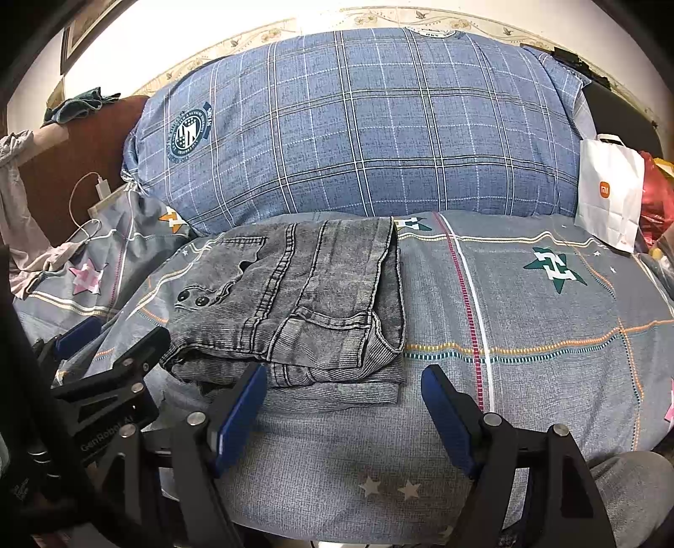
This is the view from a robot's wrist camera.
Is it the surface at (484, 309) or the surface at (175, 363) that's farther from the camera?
surface at (484, 309)
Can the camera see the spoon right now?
nope
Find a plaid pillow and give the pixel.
(358, 126)
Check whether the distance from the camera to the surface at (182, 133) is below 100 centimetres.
yep
